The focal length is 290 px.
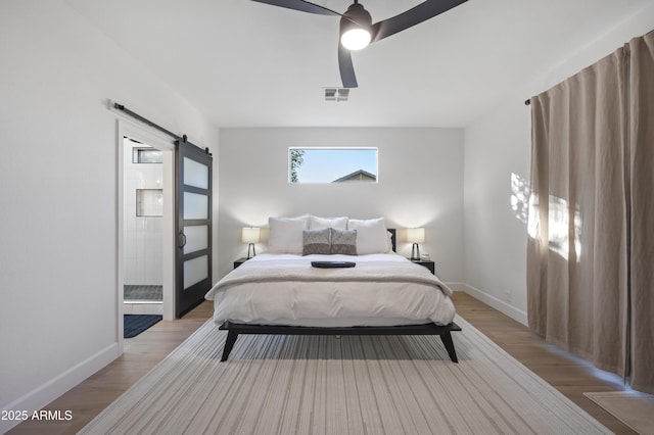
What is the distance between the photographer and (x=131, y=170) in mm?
4195

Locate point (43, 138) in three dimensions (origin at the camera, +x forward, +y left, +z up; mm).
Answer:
(1720, 1695, 473)

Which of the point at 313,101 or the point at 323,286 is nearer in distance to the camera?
the point at 323,286

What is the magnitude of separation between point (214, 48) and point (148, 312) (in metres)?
2.96

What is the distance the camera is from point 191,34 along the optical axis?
2.17 m

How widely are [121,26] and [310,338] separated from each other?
2.90 metres

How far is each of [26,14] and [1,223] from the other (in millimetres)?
1178

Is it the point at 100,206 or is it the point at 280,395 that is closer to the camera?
the point at 280,395

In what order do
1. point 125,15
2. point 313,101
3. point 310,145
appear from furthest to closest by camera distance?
point 310,145 → point 313,101 → point 125,15

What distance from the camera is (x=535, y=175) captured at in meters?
2.72

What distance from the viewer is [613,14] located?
6.51 ft

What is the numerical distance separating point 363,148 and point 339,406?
3.60 metres

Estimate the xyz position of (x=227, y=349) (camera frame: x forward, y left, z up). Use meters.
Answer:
(2.24, 0.78, -1.03)

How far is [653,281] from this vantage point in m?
1.74

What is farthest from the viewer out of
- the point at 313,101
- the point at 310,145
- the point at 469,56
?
the point at 310,145

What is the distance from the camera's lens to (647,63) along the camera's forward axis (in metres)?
1.80

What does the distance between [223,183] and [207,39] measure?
8.15 feet

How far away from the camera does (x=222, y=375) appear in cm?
205

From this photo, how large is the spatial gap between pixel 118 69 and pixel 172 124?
0.83 metres

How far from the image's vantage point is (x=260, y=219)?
445 centimetres

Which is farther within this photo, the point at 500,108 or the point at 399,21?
the point at 500,108

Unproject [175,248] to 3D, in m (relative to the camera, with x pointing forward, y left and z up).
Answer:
(3.17, 1.67, -0.34)

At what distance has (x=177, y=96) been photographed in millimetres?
3227
